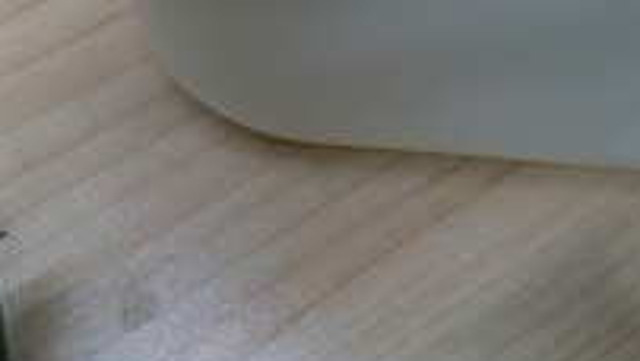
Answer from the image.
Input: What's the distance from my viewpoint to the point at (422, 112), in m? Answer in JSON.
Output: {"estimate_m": 0.105}
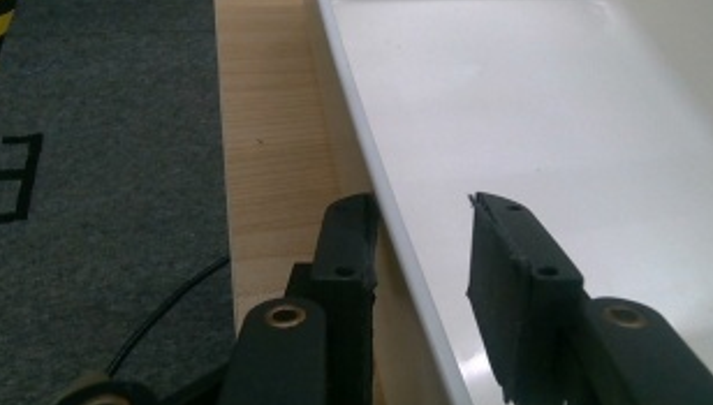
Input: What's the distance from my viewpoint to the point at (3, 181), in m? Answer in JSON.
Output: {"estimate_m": 0.911}
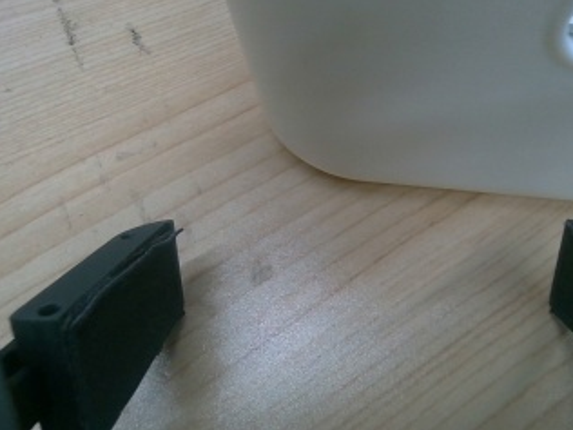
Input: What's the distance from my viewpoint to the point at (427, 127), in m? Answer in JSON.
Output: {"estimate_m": 0.091}
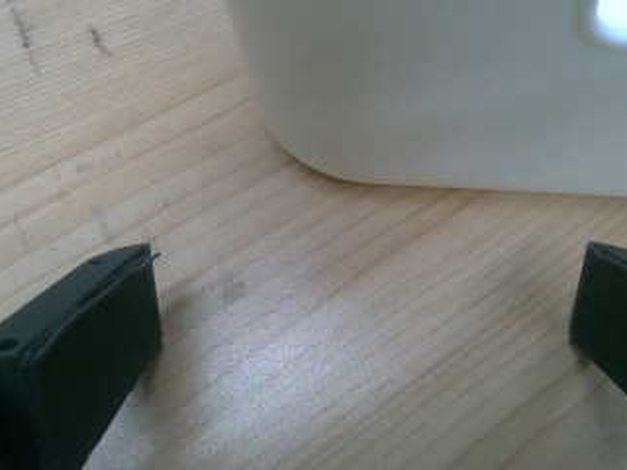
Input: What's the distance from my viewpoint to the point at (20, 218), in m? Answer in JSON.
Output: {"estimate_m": 0.113}
